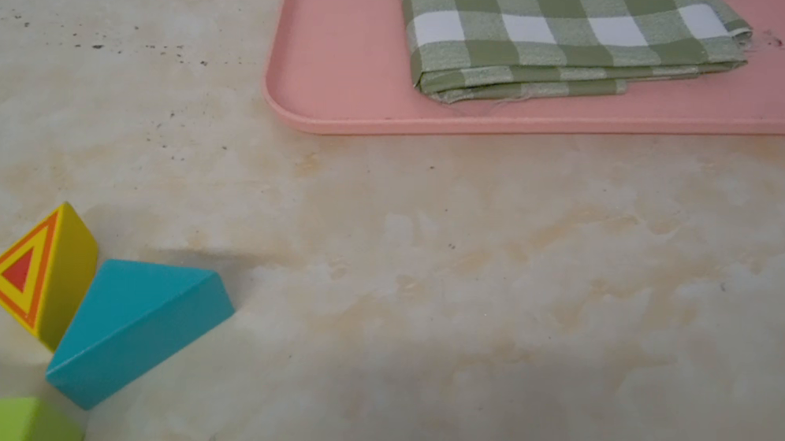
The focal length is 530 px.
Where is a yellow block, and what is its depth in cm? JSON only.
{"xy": [39, 277], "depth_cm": 17.8}
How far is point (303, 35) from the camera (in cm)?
29.4
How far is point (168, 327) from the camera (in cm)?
17.8
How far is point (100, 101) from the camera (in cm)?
27.1
